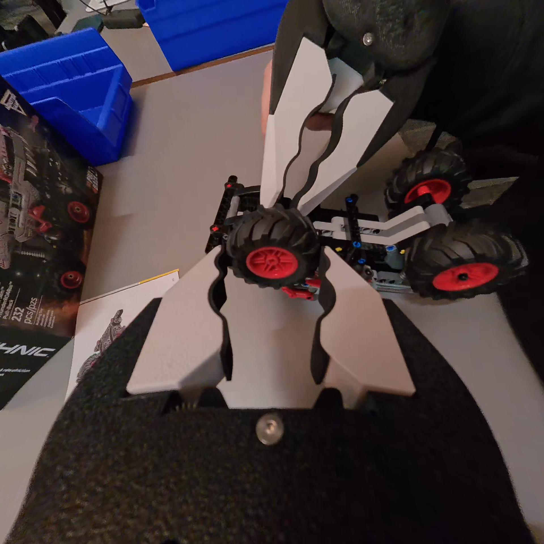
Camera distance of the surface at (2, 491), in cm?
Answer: 20.0 cm
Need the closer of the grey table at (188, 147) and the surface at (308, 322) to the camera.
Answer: the surface at (308, 322)
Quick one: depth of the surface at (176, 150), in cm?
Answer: 37.0 cm
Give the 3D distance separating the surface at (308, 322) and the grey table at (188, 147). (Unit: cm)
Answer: 33.6 cm
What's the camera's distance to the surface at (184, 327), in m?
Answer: 0.079 m
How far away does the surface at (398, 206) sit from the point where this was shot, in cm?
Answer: 18.1 cm
